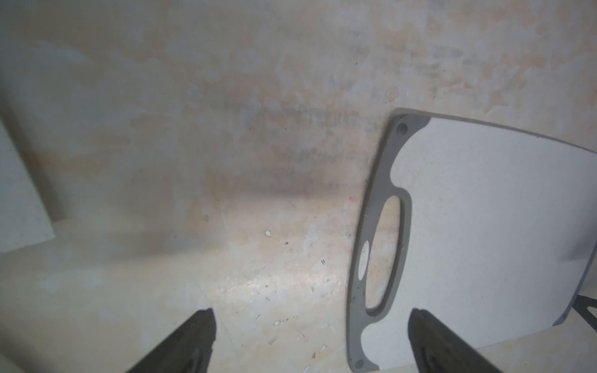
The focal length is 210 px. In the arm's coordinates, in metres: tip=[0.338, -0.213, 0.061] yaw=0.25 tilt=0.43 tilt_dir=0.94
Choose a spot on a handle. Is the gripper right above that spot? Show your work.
Handle: pixel (407, 123)
Where the gripper would land: (281, 262)
Error right in the image ~ 0.088 m
Error up in the image ~ 0.084 m
Image right, in the arm's axes = (cos(yaw), sin(yaw)) = (cos(0.25), sin(0.25)) = (0.969, 0.247)
Image up, in the arm's axes = (-sin(yaw), cos(yaw)) = (-0.247, 0.969)
Move = error right * image right + error up * image up = 0.088 * (0.969, 0.247) + 0.084 * (-0.247, 0.969) = (0.065, 0.103) m
Target = tip + move = (0.338, -0.213) + (0.065, 0.103) = (0.403, -0.110) m
Length of the move = sqrt(0.065**2 + 0.103**2) = 0.122 m
Lined up (within 0.02 m)? 0.122 >= 0.02, so no
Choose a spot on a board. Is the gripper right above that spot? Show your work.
Board: pixel (494, 188)
Where the gripper would land: (281, 262)
Error right in the image ~ 0.193 m
Error up in the image ~ 0.035 m
Image right, in the arm's axes = (cos(yaw), sin(yaw)) = (cos(0.25), sin(0.25)) = (0.969, 0.247)
Image up, in the arm's axes = (-sin(yaw), cos(yaw)) = (-0.247, 0.969)
Move = error right * image right + error up * image up = 0.193 * (0.969, 0.247) + 0.035 * (-0.247, 0.969) = (0.178, 0.082) m
Target = tip + move = (0.338, -0.213) + (0.178, 0.082) = (0.516, -0.131) m
Length of the move = sqrt(0.178**2 + 0.082**2) = 0.196 m
Lined up (within 0.02 m)? 0.196 >= 0.02, so no
